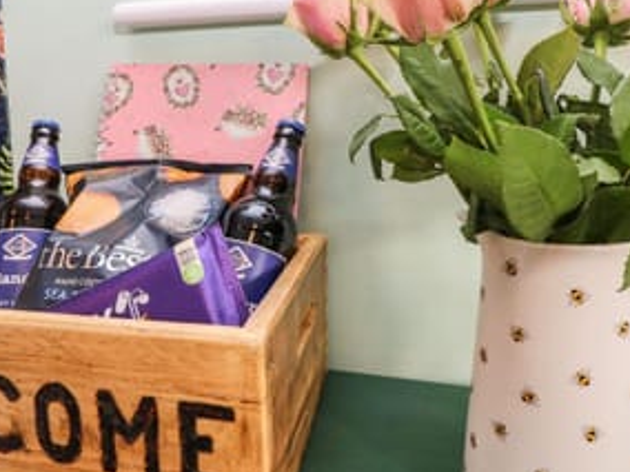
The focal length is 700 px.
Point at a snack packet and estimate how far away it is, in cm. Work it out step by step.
Location: (125, 220)
Opposite edges: (18, 298), (247, 165)
Span in the image = √((247 − 18)² + (298 − 165)²) = 265 px
True span ≈ 22.0 cm
Distance = focal length × true span / span in the image = 700 × 22.0 / 265 = 58.1 cm
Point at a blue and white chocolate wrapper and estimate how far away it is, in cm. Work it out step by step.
Location: (171, 286)
Opposite edges: (45, 309), (236, 275)
Span in the image = √((236 − 45)² + (309 − 275)²) = 194 px
True span ≈ 12.7 cm
Distance = focal length × true span / span in the image = 700 × 12.7 / 194 = 45.8 cm
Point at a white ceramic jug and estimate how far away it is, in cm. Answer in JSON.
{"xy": [573, 397], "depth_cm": 41.5}
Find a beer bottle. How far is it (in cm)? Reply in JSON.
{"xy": [25, 218], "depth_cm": 63.2}
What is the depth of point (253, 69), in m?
0.697
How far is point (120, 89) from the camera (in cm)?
73.6
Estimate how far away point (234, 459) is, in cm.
41.3
